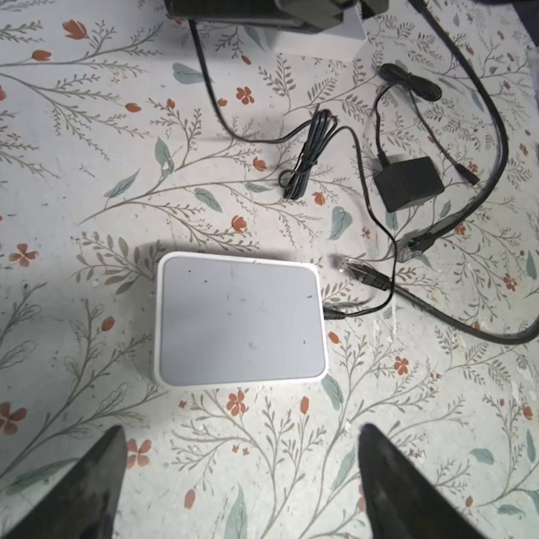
The horizontal direction the white box at (240, 317) must move in the image to reach the black adapter at (408, 183) is right.
the depth move for the white box at (240, 317) to reach the black adapter at (408, 183), relative to the camera, is farther
Toward the black adapter at (408, 183), the white box at (240, 317) must move in the image in this vertical direction: up.
